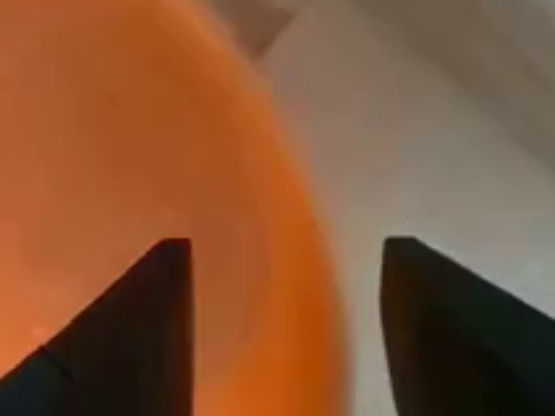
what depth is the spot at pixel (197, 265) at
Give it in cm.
13.9 cm
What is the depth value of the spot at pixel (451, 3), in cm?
12.4 cm
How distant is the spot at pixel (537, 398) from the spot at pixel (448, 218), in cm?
6.6 cm
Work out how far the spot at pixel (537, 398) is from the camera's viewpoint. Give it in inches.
2.8 in
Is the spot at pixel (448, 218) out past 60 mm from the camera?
Yes
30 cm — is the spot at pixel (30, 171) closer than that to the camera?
Yes
